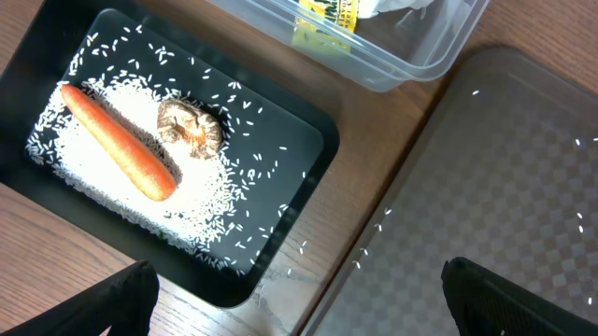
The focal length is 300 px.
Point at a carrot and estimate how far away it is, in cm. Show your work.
Pixel: (144, 169)
Edge pixels: (61, 87), (170, 195)
Apparent size = sqrt((170 - 61)^2 + (195 - 87)^2) = 153 px
Physical size ≈ 13.8 cm
Depth = focal length * physical size / apparent size = 300 * 13.8 / 153 = 27.1 cm
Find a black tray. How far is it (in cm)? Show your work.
Pixel: (50, 45)
Edge pixels: (97, 236), (207, 47)
Apparent size = sqrt((207 - 97)^2 + (236 - 47)^2) = 219 px
Physical size ≈ 20.2 cm
Depth = focal length * physical size / apparent size = 300 * 20.2 / 219 = 27.7 cm
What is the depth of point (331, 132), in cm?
28.8
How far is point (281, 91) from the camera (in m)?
0.286
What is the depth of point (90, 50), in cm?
28.8
